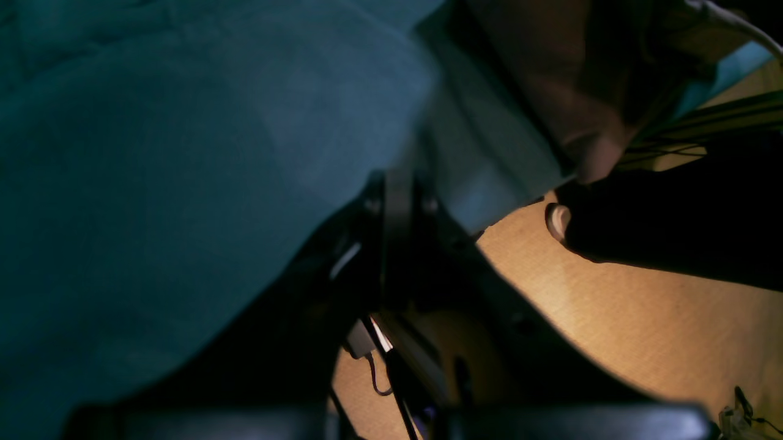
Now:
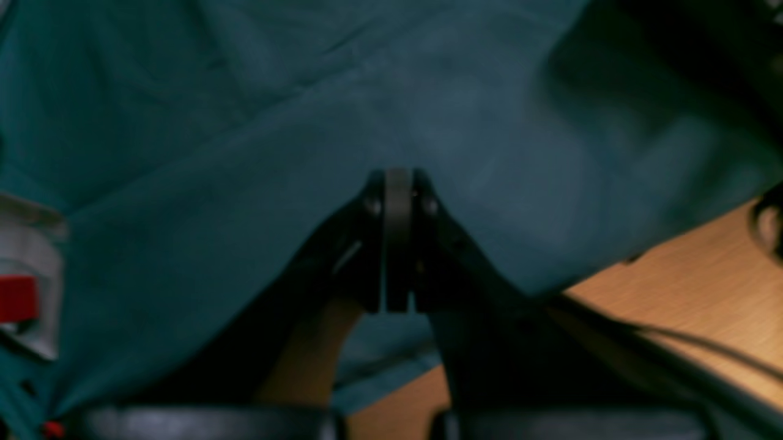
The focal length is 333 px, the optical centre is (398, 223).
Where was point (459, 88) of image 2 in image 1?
[298, 76]
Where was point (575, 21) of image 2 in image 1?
[409, 31]
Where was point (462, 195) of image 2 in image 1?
[299, 187]
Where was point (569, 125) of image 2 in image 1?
[401, 127]
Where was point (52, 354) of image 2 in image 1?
out of view
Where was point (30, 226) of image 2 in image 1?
out of view
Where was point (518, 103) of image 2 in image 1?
[356, 100]
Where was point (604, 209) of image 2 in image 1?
hidden
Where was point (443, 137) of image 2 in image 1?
[280, 125]
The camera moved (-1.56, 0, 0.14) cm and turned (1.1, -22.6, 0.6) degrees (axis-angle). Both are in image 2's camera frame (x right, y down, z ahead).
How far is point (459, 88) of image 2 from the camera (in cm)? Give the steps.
In image 1: (298, 76)
Lens distortion: small
With the camera's turn undone = (298, 76) rotated by (-1.1, 22.6, -0.6) degrees = (431, 89)
Shift in x = 431 − 459 = -28 px
Pixels from centre = 431 − 398 = 33 px
Depth = (focal length × move right − pixels from centre × move ahead) ÷ shift = (333 × (-1.56) − 33 × 0.14) ÷ (-28) = (-519.48 − 4.62) ÷ (-28) = -524.1 ÷ (-28) = 18.7 cm
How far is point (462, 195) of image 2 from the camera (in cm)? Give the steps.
In image 1: (299, 187)
Lens distortion: small
With the camera's turn undone = (299, 187) rotated by (-1.1, 22.6, -0.6) degrees = (433, 195)
Shift in x = 433 − 462 = -29 px
Pixels from centre = 433 − 398 = 35 px
Depth = (focal length × move right − pixels from centre × move ahead) ÷ shift = (333 × (-1.56) − 35 × 0.14) ÷ (-29) = (-519.48 − 4.9) ÷ (-29) = -524.38 ÷ (-29) = 18.1 cm
